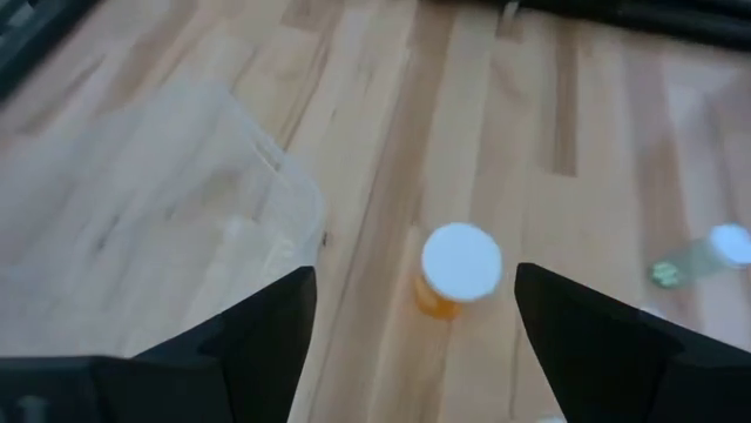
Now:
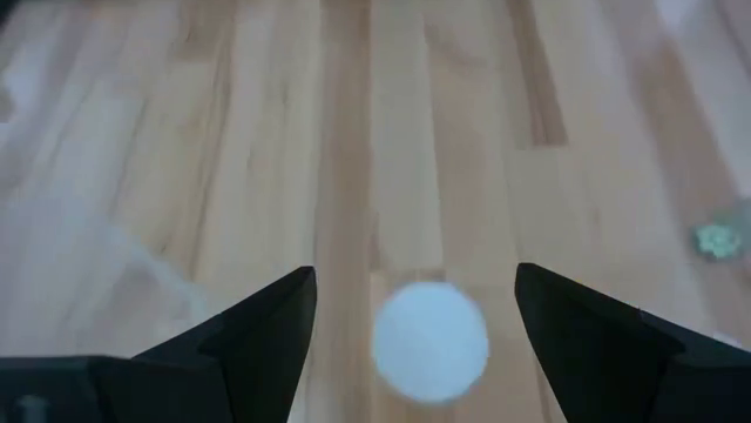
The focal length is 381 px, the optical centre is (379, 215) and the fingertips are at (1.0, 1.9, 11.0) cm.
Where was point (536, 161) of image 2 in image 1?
[550, 182]
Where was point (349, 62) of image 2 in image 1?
[426, 68]
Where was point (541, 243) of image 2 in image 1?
[540, 240]
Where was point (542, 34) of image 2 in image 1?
[579, 92]
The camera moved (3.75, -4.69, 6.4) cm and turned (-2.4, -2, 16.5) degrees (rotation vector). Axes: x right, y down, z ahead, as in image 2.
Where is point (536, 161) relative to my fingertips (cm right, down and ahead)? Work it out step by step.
Same point in image 1: (550, 182)
Lens distortion: small
Without the rotation = (550, 182) rotated by (2.4, 2, -16.5) degrees = (548, 115)
Disparity in y = 115 − 161 = -46 px
Pixels from centre = 115 − 215 = -100 px
Depth = (focal length × move down − pixels from centre × move ahead) ÷ disparity = (381 × (-4.69) − (-100) × 6.4) ÷ (-46) = (-1786.89 − (-640)) ÷ (-46) = -1146.89 ÷ (-46) = 24.9 cm
Right of the camera = (x − centre x) × depth ÷ focal length = (536 − 379) × 24.9 ÷ 381 = 10.3 cm
Down from the camera = (y − centre y) × depth ÷ focal length = (161 − 215) × 24.9 ÷ 381 = -3.5 cm
Offset = (right, down, depth) − fingertips = (10.3, -3.5, 24.9) − (1.0, 1.9, 11.0) = (9.3, -5.4, 13.9) cm
Between the fingers? no
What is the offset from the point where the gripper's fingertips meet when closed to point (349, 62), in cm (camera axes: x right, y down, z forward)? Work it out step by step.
Same point in image 1: (426, 68)
Lens distortion: small
Without the rotation = (426, 68) rotated by (2.4, 2, -16.5) degrees = (393, 40)
Disparity in x = 393 − 349 = 44 px
Pixels from centre = 393 − 379 = 14 px
Depth = (focal length × move right − pixels from centre × move ahead) ÷ disparity = (381 × 3.75 − 14 × 6.4) ÷ 44 = (1428.75 − 89.6) ÷ 44 = 1339.15 ÷ 44 = 30.4 cm
Right of the camera = (x − centre x) × depth ÷ focal length = (349 − 379) × 30.4 ÷ 381 = -2.4 cm
Down from the camera = (y − centre y) × depth ÷ focal length = (62 − 215) × 30.4 ÷ 381 = -12.2 cm
Offset = (right, down, depth) − fingertips = (-2.4, -12.2, 30.4) − (1.0, 1.9, 11.0) = (-3.4, -14.1, 19.4) cm
Between the fingers? no
